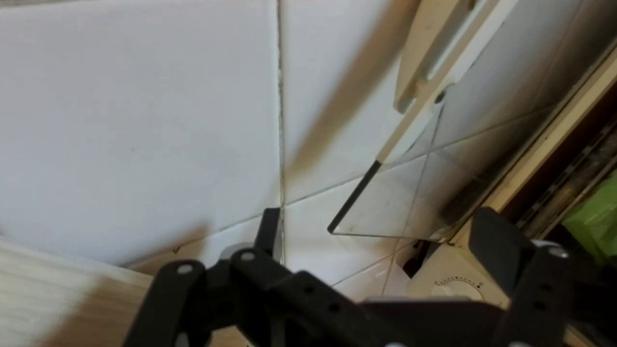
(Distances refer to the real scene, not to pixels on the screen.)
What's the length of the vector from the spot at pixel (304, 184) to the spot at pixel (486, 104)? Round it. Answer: They're about 0.14 m apart.
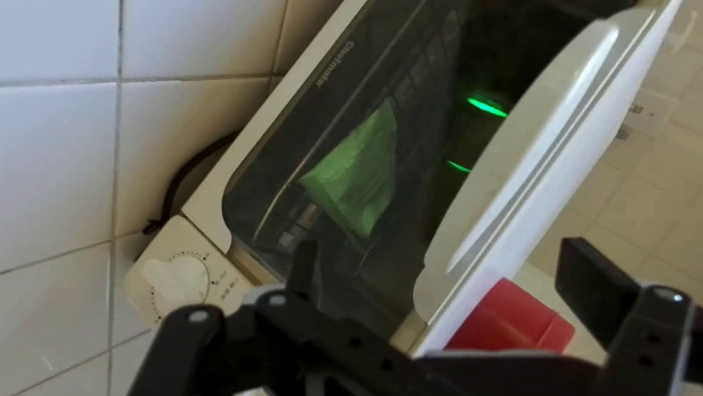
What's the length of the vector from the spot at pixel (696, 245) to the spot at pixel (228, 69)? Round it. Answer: They're about 0.85 m apart.
